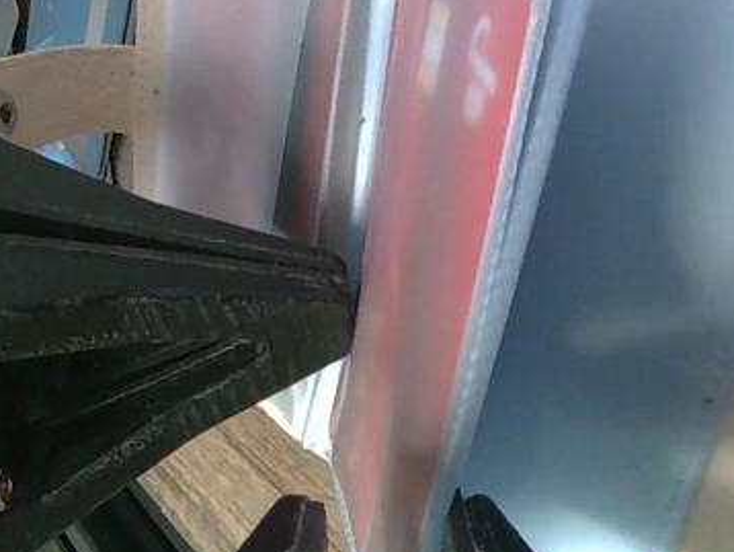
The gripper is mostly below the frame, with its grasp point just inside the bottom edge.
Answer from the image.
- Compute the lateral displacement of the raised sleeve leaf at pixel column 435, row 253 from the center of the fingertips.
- right: 0.3 in
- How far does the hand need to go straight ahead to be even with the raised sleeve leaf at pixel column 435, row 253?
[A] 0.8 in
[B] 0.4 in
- [A] 0.8 in
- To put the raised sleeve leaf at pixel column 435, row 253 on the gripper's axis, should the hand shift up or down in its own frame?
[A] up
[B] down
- [A] up
